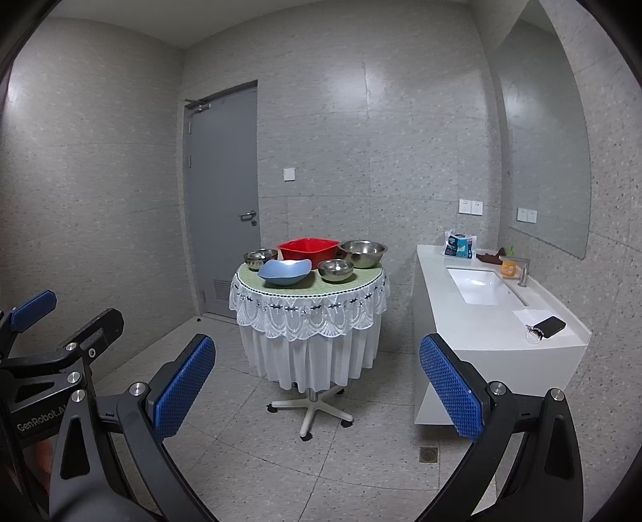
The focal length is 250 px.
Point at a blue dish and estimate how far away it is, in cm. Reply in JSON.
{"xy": [279, 272], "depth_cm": 79.7}
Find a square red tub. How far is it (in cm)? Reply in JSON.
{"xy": [291, 251], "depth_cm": 96.6}
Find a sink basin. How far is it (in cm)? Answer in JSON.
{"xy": [480, 287], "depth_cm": 112.0}
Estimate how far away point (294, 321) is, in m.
0.745
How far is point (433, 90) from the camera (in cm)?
120.2
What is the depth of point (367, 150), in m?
1.480
